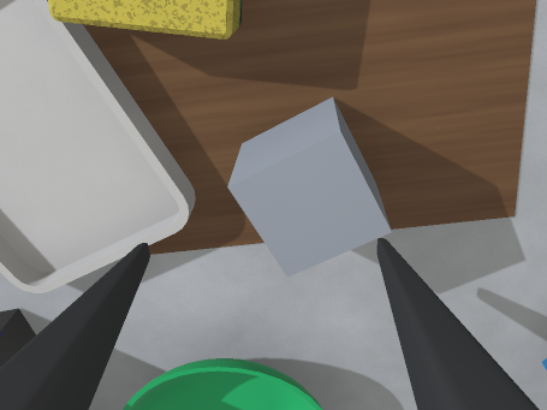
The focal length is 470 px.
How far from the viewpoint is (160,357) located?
0.927 ft

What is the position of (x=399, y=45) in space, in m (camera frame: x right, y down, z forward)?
(0.053, -0.067, 0.191)

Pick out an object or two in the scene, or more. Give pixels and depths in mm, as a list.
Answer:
- block (308, 189): 173 mm
- tray (31, 125): 214 mm

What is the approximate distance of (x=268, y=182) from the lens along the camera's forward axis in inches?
6.78

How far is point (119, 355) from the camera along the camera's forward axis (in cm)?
28.3

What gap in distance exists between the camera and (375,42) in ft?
0.627

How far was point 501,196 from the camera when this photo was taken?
0.722 ft

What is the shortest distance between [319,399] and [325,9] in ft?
0.750

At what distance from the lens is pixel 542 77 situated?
19.4cm

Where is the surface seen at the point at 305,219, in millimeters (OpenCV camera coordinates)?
(13, 6, 179)

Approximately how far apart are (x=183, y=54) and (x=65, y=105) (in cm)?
5.7

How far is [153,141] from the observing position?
0.685 feet

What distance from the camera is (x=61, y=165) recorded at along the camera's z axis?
0.730ft

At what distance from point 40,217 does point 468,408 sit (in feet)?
0.718
